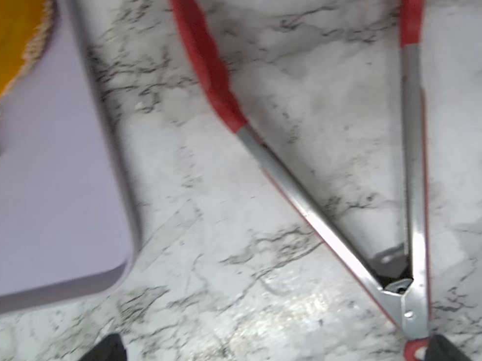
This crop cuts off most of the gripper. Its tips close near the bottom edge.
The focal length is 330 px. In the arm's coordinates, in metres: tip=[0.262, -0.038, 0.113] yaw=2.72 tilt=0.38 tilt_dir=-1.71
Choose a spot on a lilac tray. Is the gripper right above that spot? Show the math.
Lilac tray: at (37, 235)
Where the gripper would land: (299, 244)
Gap right in the picture ≈ -0.173 m
Gap up in the picture ≈ -0.001 m
Picture right, in the arm's axes = (cos(yaw), sin(yaw)) = (cos(2.72), sin(2.72)) = (-0.912, 0.409)
Picture up, in the arm's axes = (-sin(yaw), cos(yaw)) = (-0.409, -0.912)
Move = gap right × picture right + gap up × picture up = -0.173 × (-0.912, 0.409) + (-0.001) × (-0.409, -0.912) = (0.158, -0.070) m
Target = tip + move = (0.262, -0.038) + (0.158, -0.070) = (0.420, -0.108) m
Length of the move = √(0.158² + (-0.070)²) = 0.173 m
Lined up (within 0.02 m)? 0.173 ≥ 0.02, so no
